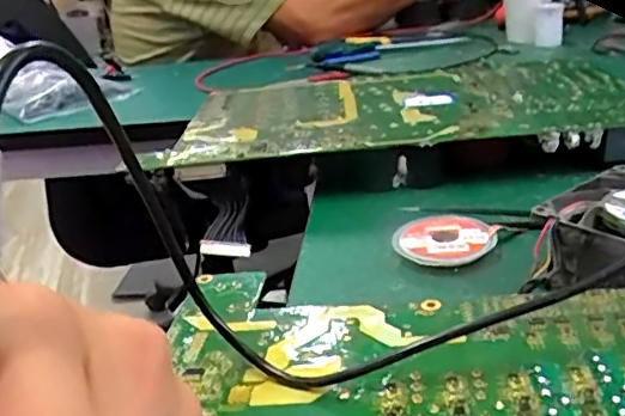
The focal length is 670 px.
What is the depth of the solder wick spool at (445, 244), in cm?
35.8
